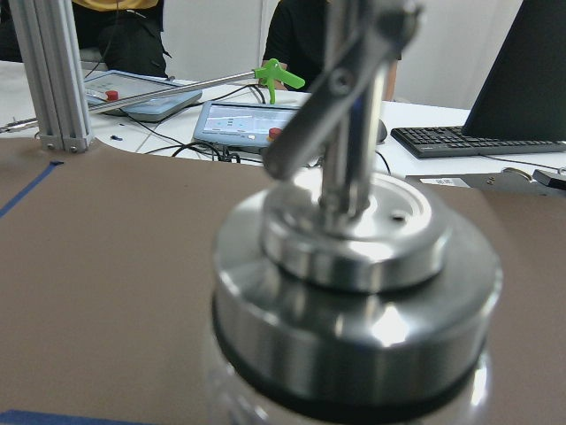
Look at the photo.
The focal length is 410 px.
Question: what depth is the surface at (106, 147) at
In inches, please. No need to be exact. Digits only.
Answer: 24

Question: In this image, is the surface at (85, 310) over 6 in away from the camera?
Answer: Yep.

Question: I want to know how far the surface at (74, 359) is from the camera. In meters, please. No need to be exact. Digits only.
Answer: 0.32

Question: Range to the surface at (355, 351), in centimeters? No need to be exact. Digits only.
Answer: 13

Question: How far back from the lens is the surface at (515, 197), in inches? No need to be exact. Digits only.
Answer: 24

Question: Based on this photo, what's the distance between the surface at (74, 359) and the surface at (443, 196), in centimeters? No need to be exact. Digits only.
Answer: 50

